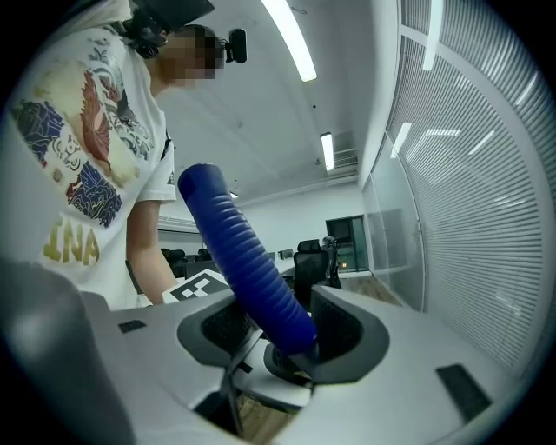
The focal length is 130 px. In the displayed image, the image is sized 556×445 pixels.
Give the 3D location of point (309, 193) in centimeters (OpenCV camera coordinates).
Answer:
(94.4, -96.6, 425.9)

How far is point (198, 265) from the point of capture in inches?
50.03

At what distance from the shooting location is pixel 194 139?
2332mm

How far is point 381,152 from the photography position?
1.59m

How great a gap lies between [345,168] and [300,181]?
150.5cm

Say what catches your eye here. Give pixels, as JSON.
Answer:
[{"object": "blue ribbed grip", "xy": [250, 265]}]

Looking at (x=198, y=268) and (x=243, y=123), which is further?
(x=243, y=123)

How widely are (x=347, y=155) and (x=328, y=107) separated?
1474 millimetres

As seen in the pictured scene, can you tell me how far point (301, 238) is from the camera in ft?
13.88

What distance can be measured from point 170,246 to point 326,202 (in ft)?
16.95

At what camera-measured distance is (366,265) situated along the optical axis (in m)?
3.63

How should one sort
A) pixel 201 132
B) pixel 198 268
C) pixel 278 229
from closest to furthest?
pixel 198 268 < pixel 201 132 < pixel 278 229

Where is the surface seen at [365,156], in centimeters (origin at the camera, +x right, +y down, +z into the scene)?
(178.7, -141.5, 234.0)

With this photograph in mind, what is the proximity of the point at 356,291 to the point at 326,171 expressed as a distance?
347.7 cm

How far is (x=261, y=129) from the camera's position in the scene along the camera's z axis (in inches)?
98.95

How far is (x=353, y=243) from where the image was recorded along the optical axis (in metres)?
3.85

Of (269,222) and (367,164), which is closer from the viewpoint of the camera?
(367,164)

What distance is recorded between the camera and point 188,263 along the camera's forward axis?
1189mm
